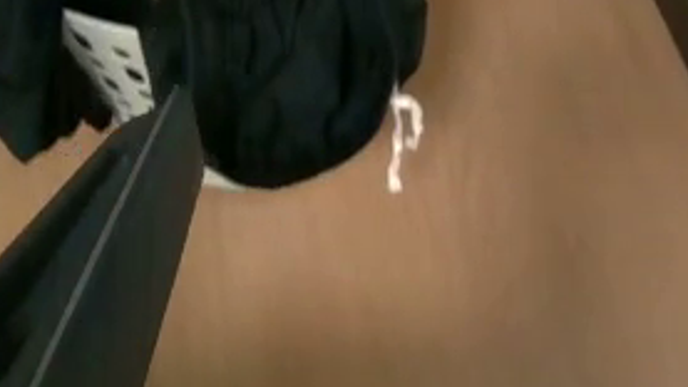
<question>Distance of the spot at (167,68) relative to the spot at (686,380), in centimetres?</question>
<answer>The distance is about 57.0 cm.</answer>
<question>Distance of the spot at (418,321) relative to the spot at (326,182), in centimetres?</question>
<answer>The distance is about 18.5 cm.</answer>
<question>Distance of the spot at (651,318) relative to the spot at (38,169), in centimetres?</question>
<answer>The distance is about 67.0 cm.</answer>
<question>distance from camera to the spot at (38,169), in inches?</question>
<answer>Around 36.0 in.</answer>
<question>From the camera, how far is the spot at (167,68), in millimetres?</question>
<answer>Its depth is about 582 mm.</answer>
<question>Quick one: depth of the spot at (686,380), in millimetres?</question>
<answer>The spot at (686,380) sits about 774 mm away.</answer>
